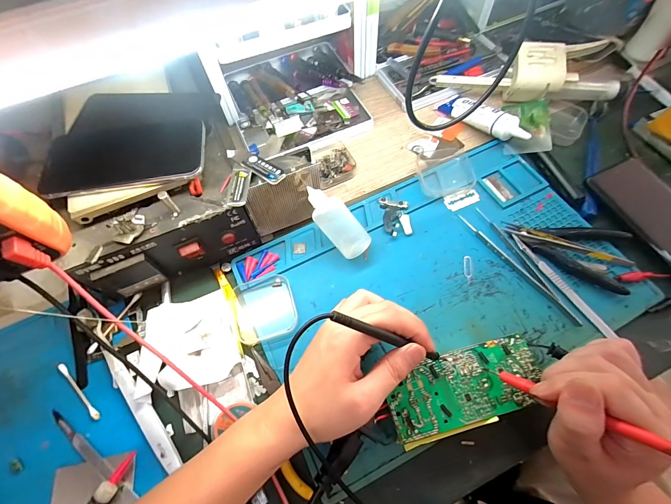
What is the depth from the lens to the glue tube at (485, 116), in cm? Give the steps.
Edges: (441, 105), (530, 138)
True size across the line of sight ~ 12.8 cm
Size in pixels = sqrt((530 - 441)**2 + (138 - 105)**2) = 95 px
Focal length ~ 320 px
Distance = focal length * true size / size in pixels = 320 * 12.8 / 95 = 43.1 cm
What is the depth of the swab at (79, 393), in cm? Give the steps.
Edges: (59, 363), (98, 420)
True size across the line of sight ~ 6.5 cm
Size in pixels = sqrt((98 - 59)**2 + (420 - 363)**2) = 69 px
Distance = focal length * true size / size in pixels = 320 * 6.5 / 69 = 30.1 cm
